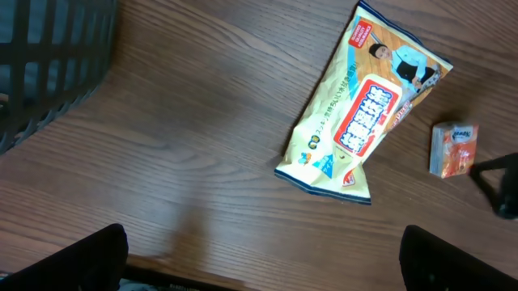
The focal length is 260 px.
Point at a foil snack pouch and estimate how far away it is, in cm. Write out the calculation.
Pixel: (384, 73)
Edges: (320, 195), (407, 32)
Apparent size = sqrt((407 - 320)^2 + (195 - 32)^2) = 185 px
Actual size ≈ 23.2 cm
Depth = focal length * actual size / apparent size = 260 * 23.2 / 185 = 32.6 cm
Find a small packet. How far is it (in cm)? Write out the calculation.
Pixel: (454, 136)
Edges: (451, 175), (456, 123)
Apparent size = sqrt((456 - 451)^2 + (175 - 123)^2) = 52 px
Actual size ≈ 7.2 cm
Depth = focal length * actual size / apparent size = 260 * 7.2 / 52 = 36.0 cm
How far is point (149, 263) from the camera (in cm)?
38.5
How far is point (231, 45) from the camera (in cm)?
30.6
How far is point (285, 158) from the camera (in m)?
0.343
